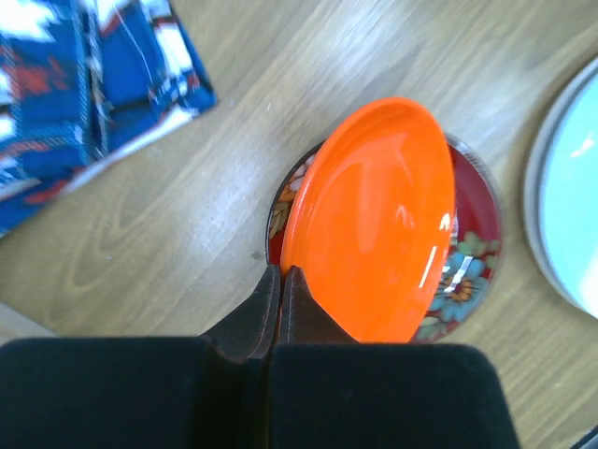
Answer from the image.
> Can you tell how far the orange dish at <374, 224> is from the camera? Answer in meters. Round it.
About 0.20m
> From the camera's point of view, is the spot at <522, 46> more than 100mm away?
Yes
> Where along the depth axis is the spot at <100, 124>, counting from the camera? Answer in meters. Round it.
About 0.23m
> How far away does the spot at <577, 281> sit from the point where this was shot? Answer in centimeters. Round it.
About 25cm
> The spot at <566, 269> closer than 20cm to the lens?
No
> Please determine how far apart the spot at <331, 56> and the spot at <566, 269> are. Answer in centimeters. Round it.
About 22cm
